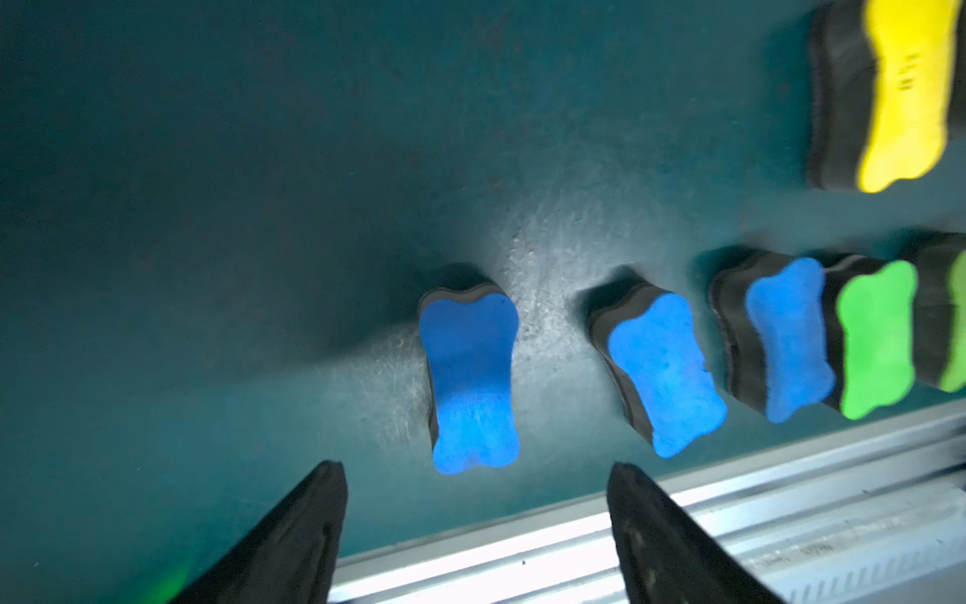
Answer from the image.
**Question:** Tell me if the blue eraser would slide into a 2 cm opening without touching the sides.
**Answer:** no

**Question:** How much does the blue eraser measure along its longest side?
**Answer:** 6.9 cm

